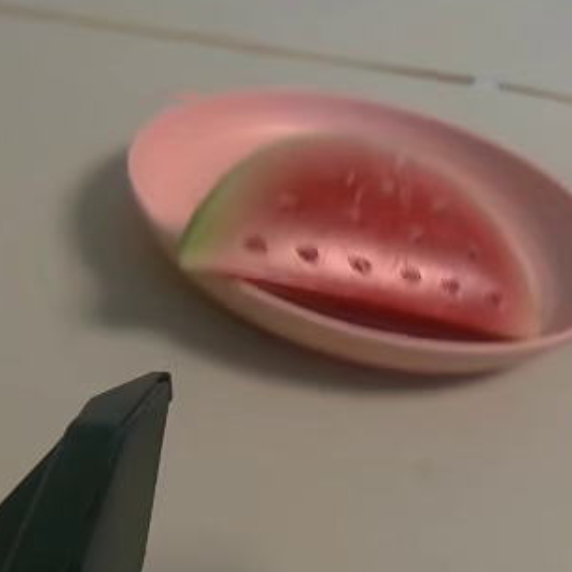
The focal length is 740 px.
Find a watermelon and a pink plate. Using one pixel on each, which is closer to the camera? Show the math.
Watermelon: pixel (348, 227), depth ~ 22.9 cm
Pink plate: pixel (195, 143), depth ~ 28.9 cm
Compare the depths: 22.9 < 28.9
Answer: watermelon
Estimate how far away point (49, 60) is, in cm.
36.8
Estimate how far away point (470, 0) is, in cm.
56.5
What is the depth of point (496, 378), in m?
0.245
